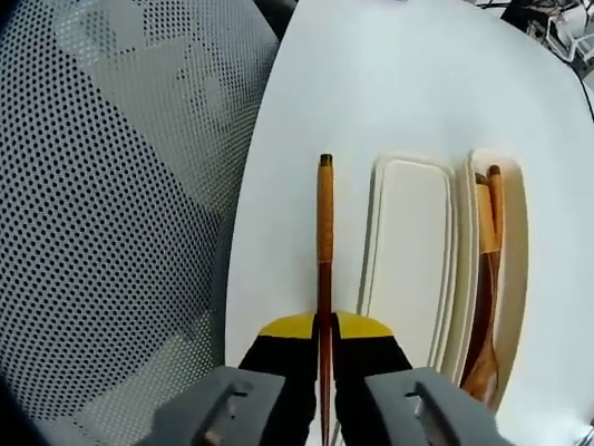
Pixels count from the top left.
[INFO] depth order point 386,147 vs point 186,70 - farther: point 386,147
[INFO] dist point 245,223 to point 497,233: 16.4 cm
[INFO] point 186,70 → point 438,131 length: 17.4 cm
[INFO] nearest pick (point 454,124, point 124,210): point 124,210
